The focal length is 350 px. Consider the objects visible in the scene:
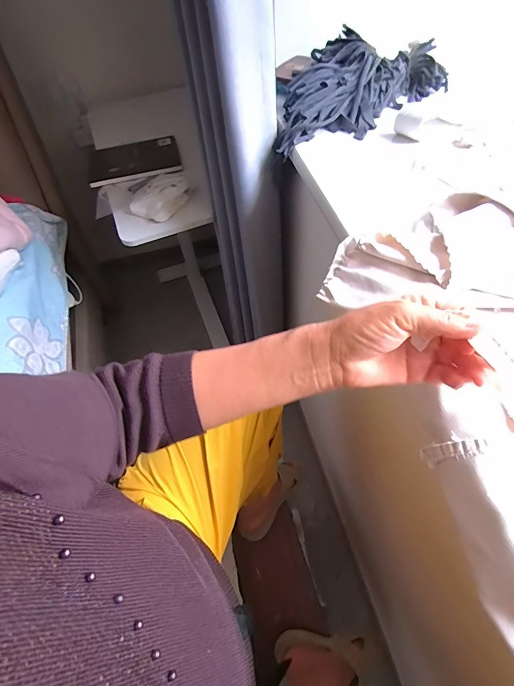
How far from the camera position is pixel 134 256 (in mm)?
1656

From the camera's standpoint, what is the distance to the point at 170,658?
0.825 feet

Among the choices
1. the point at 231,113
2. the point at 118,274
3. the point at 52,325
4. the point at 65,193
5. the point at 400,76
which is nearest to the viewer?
the point at 231,113

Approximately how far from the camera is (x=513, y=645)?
10.57 inches

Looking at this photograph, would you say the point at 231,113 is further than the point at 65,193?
No

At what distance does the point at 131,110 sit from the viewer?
1197 mm

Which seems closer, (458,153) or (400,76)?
(458,153)

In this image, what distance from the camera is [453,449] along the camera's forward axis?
0.320m

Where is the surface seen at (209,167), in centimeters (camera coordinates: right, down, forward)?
(-9.6, -35.0, 69.4)

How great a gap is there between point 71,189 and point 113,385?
4.466 ft

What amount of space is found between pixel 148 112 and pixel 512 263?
49.94 inches

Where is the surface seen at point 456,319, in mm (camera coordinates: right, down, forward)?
(149, -18, 260)

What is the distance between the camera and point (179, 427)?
1.089ft

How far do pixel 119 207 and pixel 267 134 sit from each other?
0.430m

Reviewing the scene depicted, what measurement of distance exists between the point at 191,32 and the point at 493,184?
1.665ft

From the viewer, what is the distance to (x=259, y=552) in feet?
2.703

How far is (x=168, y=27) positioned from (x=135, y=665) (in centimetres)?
137.3

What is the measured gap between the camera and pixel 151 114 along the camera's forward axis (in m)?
1.214

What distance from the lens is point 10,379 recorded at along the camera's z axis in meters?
0.256

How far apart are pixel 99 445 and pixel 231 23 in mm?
545

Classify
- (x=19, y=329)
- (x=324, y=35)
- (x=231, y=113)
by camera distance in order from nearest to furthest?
(x=231, y=113) → (x=324, y=35) → (x=19, y=329)

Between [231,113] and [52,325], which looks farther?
[52,325]

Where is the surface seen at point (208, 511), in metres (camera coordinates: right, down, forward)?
(-0.071, 0.247, 0.512)
